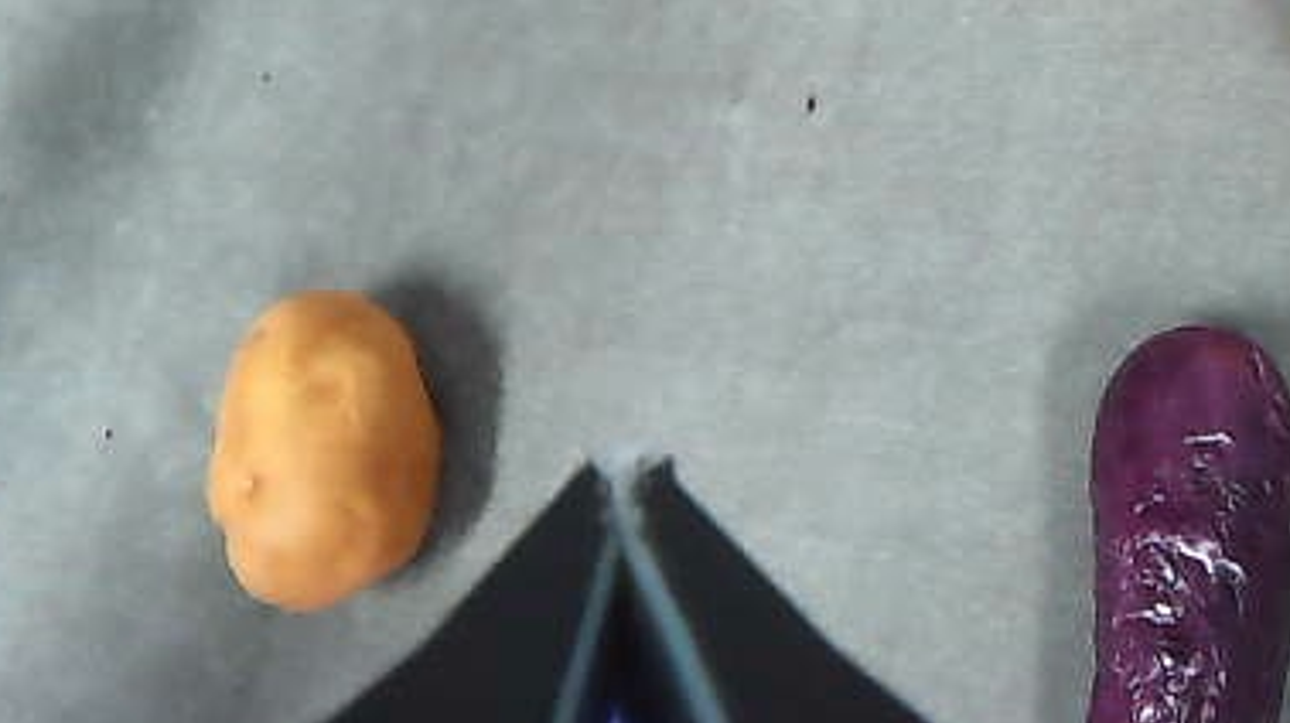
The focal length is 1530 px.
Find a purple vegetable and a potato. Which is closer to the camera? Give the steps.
Purple vegetable: pixel (1202, 479), depth ~ 31.7 cm
Potato: pixel (322, 479), depth ~ 42.1 cm
Compare the depths: 31.7 < 42.1
Answer: purple vegetable
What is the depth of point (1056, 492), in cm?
37.3
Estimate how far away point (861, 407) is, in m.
0.404
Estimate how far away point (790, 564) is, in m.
0.401
